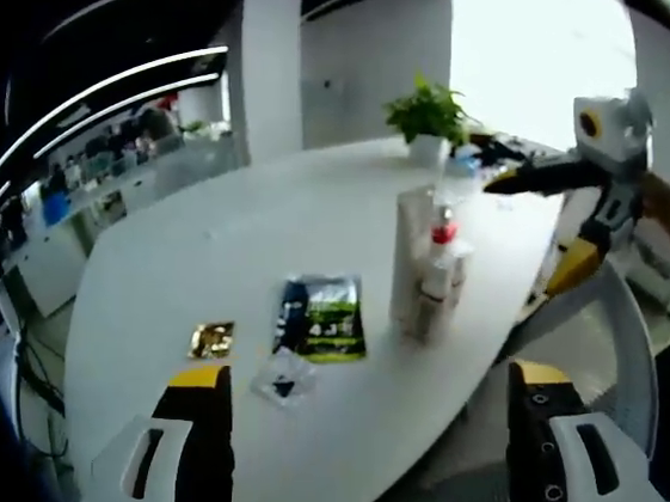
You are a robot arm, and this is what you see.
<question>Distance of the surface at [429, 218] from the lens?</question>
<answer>0.226 metres</answer>
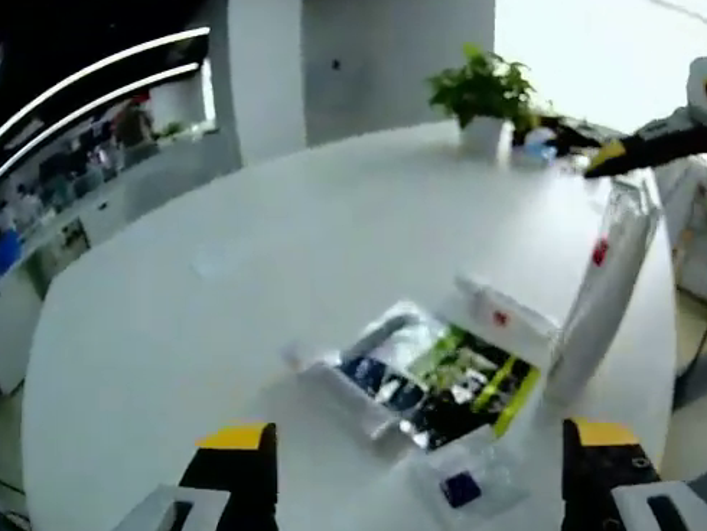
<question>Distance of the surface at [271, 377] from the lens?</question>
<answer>0.261 metres</answer>
